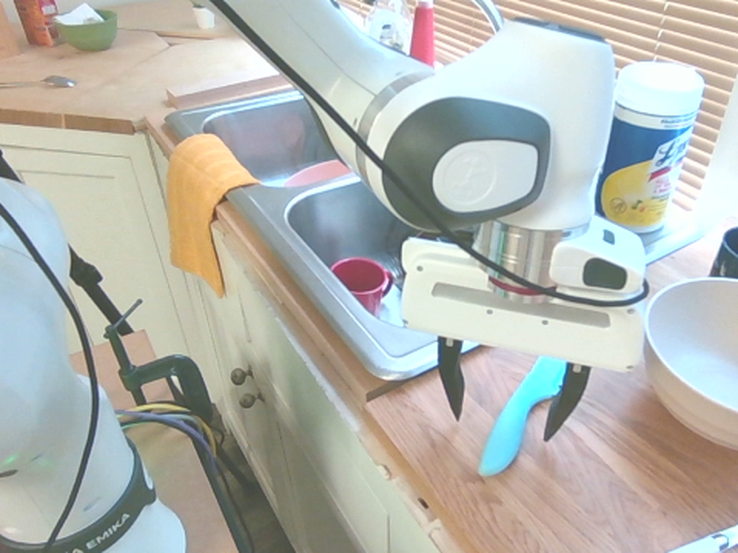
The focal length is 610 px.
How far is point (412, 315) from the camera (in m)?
0.52
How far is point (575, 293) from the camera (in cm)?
45.2
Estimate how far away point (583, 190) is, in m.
0.42
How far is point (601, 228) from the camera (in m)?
0.47
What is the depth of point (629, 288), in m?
0.43
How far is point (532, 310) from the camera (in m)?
0.48
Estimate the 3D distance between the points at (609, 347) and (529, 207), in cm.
14.1
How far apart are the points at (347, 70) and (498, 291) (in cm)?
20.5
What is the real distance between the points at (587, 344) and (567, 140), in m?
0.17
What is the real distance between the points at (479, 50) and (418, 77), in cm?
4.3
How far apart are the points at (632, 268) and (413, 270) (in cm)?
17.0
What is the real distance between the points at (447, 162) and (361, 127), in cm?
7.3
